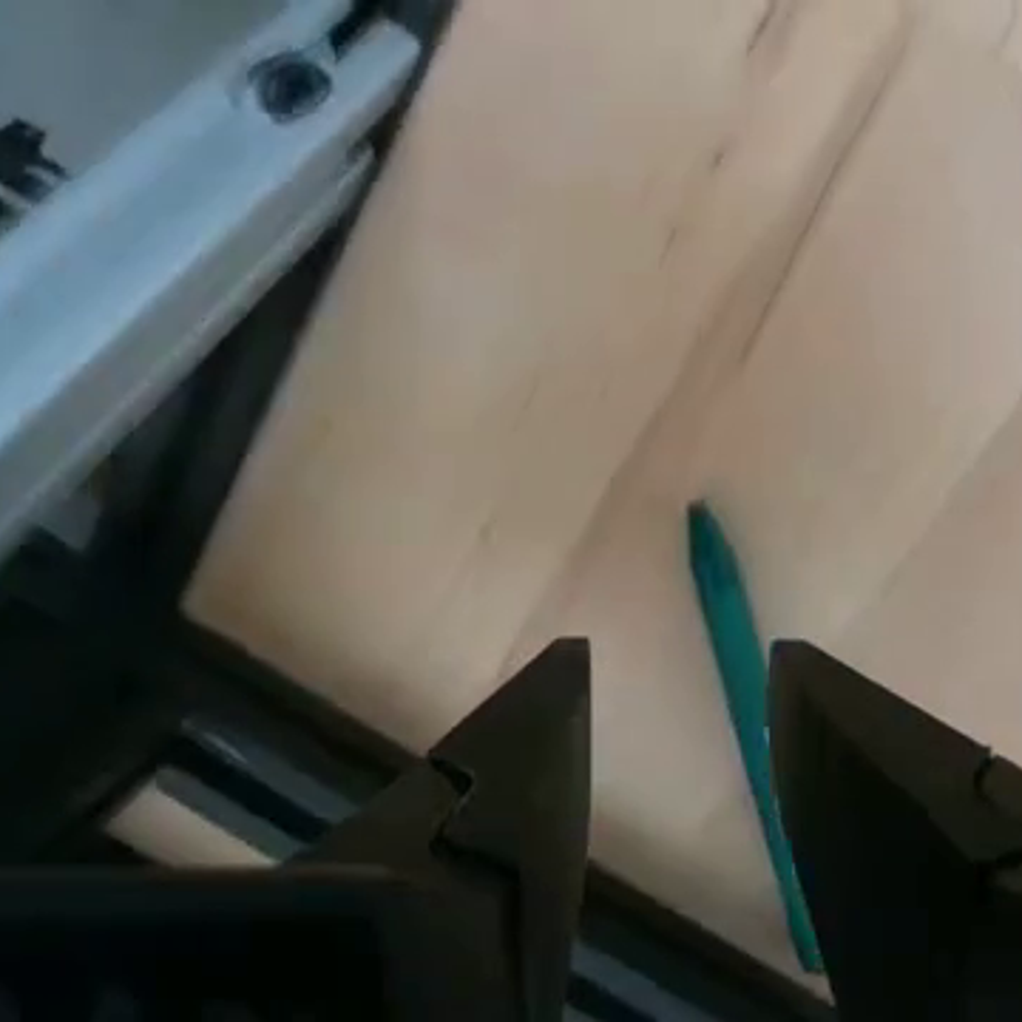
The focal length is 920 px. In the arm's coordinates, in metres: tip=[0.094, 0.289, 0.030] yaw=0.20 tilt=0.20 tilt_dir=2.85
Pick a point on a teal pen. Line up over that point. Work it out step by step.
Teal pen: pixel (739, 719)
Spot straight below the gripper: (712, 569)
Error right in the picture ≈ 0.005 m
Error up in the picture ≈ -0.026 m
Picture right, in the arm's axes = (cos(yaw), sin(yaw)) = (cos(0.20), sin(0.20)) = (0.980, 0.199)
Picture up, in the arm's axes = (-sin(yaw), cos(yaw)) = (-0.199, 0.980)
Move = error right · picture right + error up · picture up = 0.005 · (0.980, 0.199) + (-0.026) · (-0.199, 0.980) = (0.010, -0.024) m
Target = tip + move = (0.094, 0.289) + (0.010, -0.024) = (0.104, 0.265) m
Distance to move = √(0.010² + (-0.024)²) = 0.026 m
Lined up before moving (within 0.02 m)? 0.026 ≥ 0.02, so no
